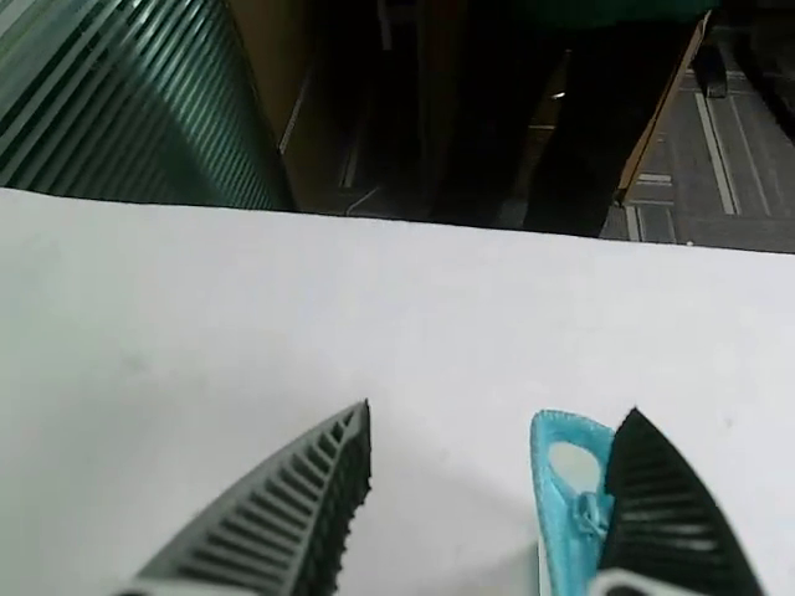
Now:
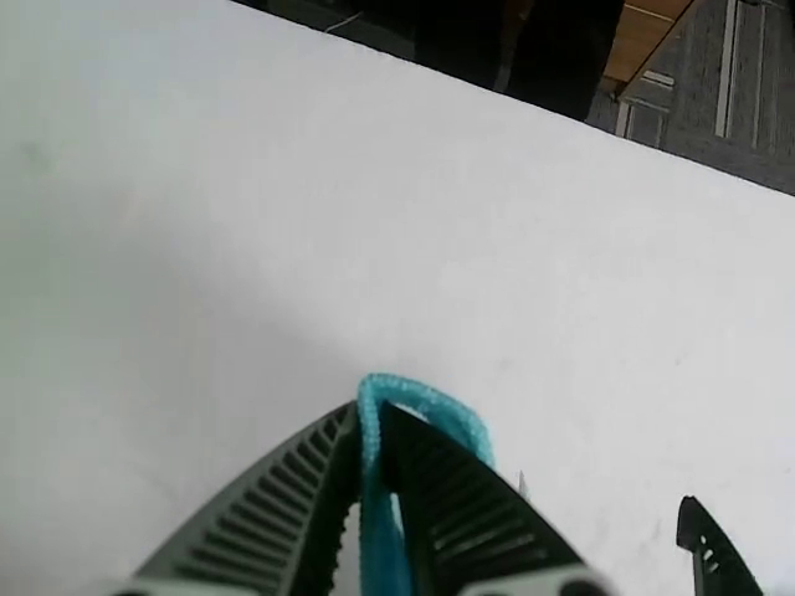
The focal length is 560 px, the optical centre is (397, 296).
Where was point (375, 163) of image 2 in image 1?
[411, 308]
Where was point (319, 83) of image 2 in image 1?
[352, 256]
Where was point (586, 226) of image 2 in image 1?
[608, 321]
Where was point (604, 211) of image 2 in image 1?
[620, 305]
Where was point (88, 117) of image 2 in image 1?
[173, 324]
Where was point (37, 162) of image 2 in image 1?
[136, 368]
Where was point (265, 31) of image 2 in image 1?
[302, 226]
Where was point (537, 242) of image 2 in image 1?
[568, 344]
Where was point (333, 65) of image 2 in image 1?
[360, 239]
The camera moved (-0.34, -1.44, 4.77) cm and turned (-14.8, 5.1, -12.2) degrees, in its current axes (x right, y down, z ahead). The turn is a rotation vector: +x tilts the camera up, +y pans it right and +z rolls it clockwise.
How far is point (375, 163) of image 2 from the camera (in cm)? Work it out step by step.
Match in image 1: (411, 308)
Lens distortion: small
Corrected for the turn = (411, 308) rotated by (14.8, -5.1, 12.2) degrees = (374, 159)
Parallax in y = 159 - 163 = -4 px, too small to triangulate
Depth by eye: about 38.0 cm
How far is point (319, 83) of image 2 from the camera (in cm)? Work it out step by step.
Match in image 1: (352, 256)
Lens distortion: small
Corrected for the turn = (352, 256) rotated by (14.8, -5.1, 12.2) degrees = (324, 89)
Parallax in y = 89 - 83 = 6 px, too small to triangulate
Depth by eye: about 39.4 cm
